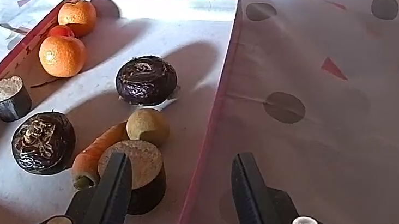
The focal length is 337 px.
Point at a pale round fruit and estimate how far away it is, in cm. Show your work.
Location: (148, 126)
Edges: (127, 121), (169, 130)
Span in the image = √((169 − 127)² + (130 − 121)²) = 43 px
Real span ≈ 2.7 cm
Distance = focal length × real span / span in the image = 337 × 2.7 / 43 = 21.2 cm
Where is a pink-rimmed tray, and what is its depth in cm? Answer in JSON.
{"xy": [221, 84], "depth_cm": 21.7}
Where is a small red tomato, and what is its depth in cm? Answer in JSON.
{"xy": [60, 30], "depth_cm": 29.7}
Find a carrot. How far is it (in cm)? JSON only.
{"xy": [101, 146], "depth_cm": 20.0}
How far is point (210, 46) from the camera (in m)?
0.288
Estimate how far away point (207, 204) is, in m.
0.180
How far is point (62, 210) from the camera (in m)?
0.182
